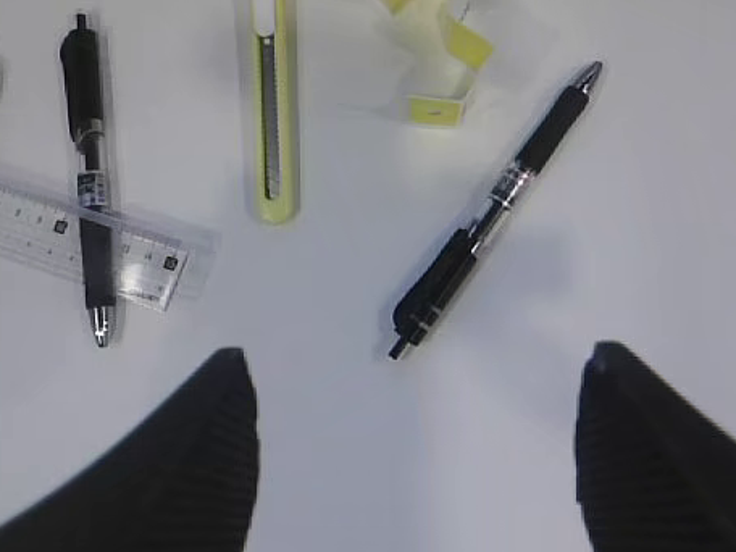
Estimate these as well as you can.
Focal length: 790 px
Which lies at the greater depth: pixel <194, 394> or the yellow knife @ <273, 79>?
I think the yellow knife @ <273, 79>.
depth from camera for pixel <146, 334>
0.338 metres from the camera.
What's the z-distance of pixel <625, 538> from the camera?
0.099 metres from the camera.
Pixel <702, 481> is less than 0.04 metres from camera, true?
No.
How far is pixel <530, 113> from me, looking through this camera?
0.324 metres or so.
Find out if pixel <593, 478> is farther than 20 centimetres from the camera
No.
